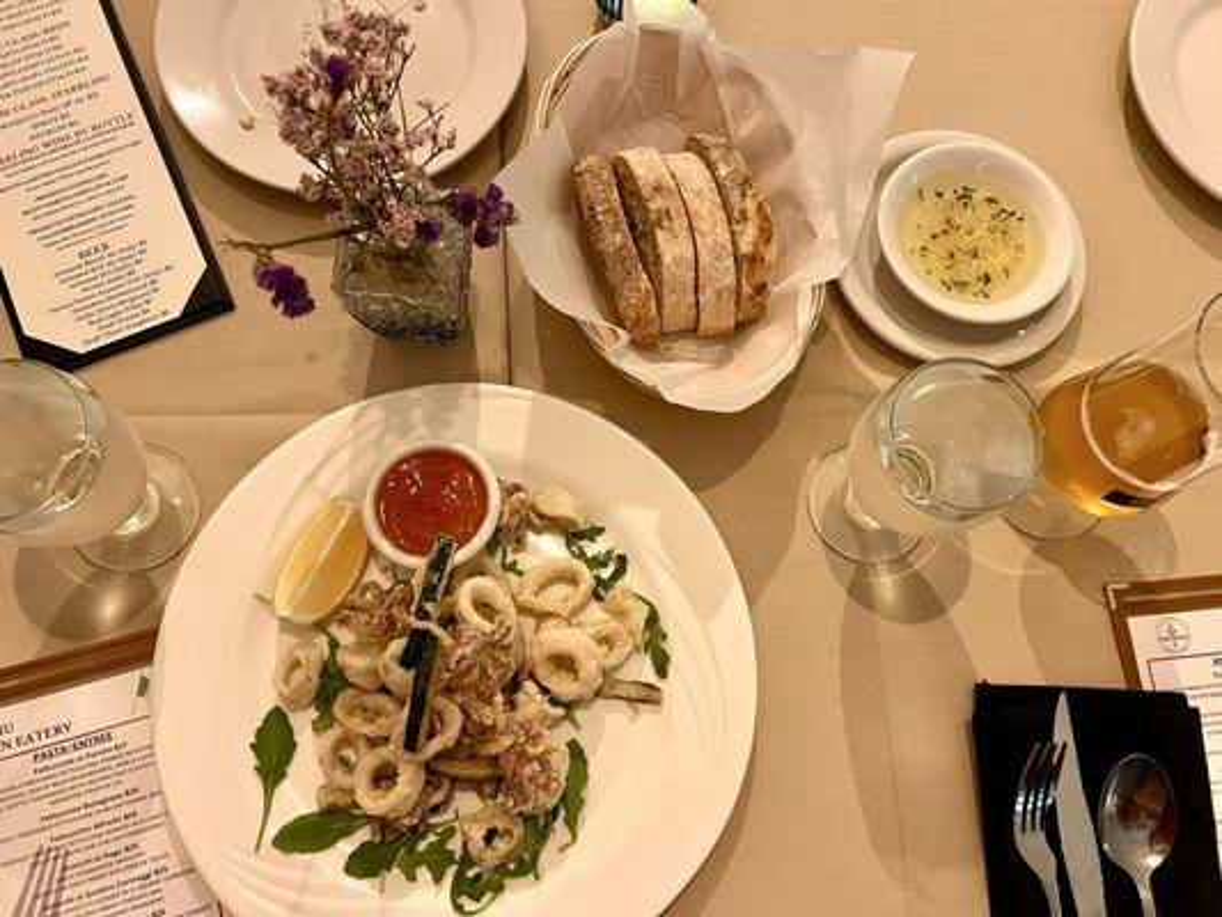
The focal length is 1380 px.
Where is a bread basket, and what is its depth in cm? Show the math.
Location: (542, 124)
Opposite edges: (546, 79), (661, 395)
Size in the image = √((661 − 546)² + (395 − 79)²) = 336 px
Physical size ≈ 16.4 cm
Distance from the camera = focal length × physical size ÷ size in the image = 1380 × 16.4 ÷ 336 = 67.4 cm
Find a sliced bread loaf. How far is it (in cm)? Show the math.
Location: (615, 248)
Opposite edges: (585, 157), (647, 345)
Size in the image = √((647 − 585)² + (345 − 157)²) = 198 px
Physical size ≈ 9.3 cm
Distance from the camera = focal length × physical size ÷ size in the image = 1380 × 9.3 ÷ 198 = 64.8 cm
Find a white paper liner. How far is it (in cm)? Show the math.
Location: (780, 147)
Opposite edges: (578, 317), (849, 51)
Size in the image = √((849 − 578)² + (317 − 51)²) = 380 px
Physical size ≈ 18.4 cm
Distance from the camera = focal length × physical size ÷ size in the image = 1380 × 18.4 ÷ 380 = 66.8 cm
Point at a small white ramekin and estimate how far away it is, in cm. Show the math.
Location: (1009, 177)
Opposite edges: (893, 173), (1067, 280)
Size in the image = √((1067 − 893)² + (280 − 173)²) = 204 px
Physical size ≈ 10.3 cm
Distance from the camera = focal length × physical size ÷ size in the image = 1380 × 10.3 ÷ 204 = 69.7 cm
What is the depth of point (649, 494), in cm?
65.3
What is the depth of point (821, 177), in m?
0.672
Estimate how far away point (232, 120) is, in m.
0.705
